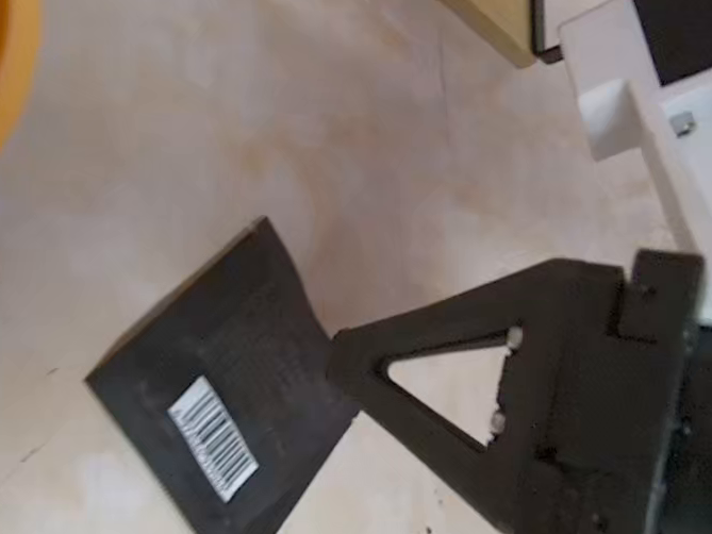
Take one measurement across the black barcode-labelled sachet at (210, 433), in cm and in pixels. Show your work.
True size ≈ 3.5 cm
Opposite edges: (185, 391), (242, 486)
Size in pixels = √((242 − 185)² + (486 − 391)²) = 111 px
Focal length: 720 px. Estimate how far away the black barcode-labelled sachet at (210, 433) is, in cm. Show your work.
Depth = focal length × true size / size in pixels = 720 × 3.5 / 111 = 22.7 cm
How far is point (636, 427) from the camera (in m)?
0.160
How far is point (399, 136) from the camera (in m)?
0.312
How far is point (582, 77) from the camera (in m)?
0.198
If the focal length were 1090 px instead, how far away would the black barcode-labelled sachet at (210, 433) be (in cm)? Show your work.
Depth = focal length × true size / size in pixels = 1090 × 3.5 / 111 = 34.4 cm
